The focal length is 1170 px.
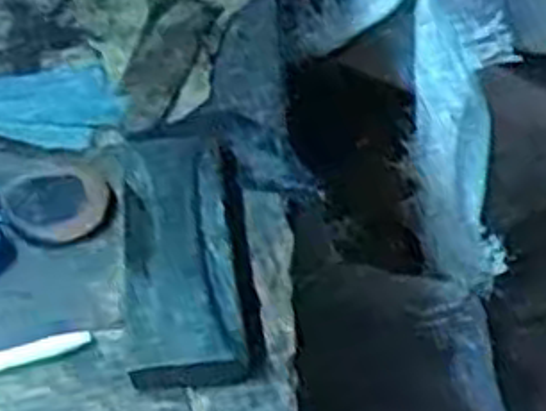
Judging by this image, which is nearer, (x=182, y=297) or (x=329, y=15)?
(x=182, y=297)

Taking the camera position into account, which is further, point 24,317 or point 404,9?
point 404,9

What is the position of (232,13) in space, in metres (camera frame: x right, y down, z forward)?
(-0.025, -0.122, 0.734)

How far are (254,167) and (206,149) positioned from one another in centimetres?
2.7

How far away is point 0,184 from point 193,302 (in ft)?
0.458

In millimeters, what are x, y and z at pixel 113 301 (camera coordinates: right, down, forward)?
(-73, 44, 539)

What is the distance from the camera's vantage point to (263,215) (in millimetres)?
575

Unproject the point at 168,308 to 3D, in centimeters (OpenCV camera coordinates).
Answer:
(-4.7, 4.6, 52.6)

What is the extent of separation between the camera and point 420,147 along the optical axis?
35.86 inches

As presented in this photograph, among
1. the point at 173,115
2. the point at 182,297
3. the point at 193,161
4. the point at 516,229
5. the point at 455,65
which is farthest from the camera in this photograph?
the point at 516,229

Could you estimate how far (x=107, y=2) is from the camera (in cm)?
76.1

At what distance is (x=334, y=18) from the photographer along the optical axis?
0.959 metres

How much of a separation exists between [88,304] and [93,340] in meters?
0.023

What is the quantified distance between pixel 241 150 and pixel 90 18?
19.5cm

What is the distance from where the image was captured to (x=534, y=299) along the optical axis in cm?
169.4

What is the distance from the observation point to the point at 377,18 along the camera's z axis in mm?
966

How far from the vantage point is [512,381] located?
1.585 metres

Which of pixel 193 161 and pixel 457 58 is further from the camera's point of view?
pixel 457 58

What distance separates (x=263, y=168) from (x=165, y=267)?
0.299 ft

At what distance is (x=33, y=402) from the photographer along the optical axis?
19.79 inches

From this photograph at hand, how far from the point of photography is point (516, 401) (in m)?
1.591

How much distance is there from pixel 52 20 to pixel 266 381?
1.138 ft

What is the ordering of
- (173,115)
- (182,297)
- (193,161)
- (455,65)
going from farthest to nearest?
(455,65) → (173,115) → (193,161) → (182,297)
